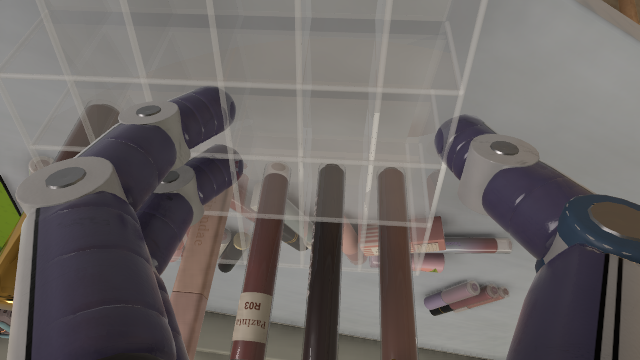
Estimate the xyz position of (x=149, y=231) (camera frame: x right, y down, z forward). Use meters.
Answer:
(-0.046, 0.014, 0.094)

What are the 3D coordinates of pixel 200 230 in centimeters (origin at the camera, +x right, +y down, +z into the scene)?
(-4.8, 2.0, 14.0)

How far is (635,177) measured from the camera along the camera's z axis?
0.709ft

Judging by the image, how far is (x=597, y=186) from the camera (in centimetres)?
22.6

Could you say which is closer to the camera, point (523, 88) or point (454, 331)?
point (523, 88)

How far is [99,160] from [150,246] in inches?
1.05

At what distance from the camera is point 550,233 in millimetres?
81

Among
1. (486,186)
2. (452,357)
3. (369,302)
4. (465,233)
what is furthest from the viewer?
(452,357)

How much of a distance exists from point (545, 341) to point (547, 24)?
135 mm

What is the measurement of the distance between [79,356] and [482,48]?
0.167 m

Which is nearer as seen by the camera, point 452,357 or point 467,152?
point 467,152

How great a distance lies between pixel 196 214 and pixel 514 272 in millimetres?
342

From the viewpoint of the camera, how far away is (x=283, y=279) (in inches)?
16.39

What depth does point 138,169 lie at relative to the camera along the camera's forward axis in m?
0.083

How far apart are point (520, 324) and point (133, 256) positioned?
0.228 feet

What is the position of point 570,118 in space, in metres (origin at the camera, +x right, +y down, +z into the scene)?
(0.129, -0.032, 0.181)

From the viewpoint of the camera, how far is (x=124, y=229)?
64 millimetres

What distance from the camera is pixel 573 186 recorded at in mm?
86

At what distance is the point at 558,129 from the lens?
0.188m

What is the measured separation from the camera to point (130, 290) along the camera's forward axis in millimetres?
52

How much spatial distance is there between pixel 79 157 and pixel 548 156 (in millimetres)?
227

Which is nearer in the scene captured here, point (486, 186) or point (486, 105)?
point (486, 186)

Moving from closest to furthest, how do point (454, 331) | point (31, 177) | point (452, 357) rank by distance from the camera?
point (31, 177), point (454, 331), point (452, 357)
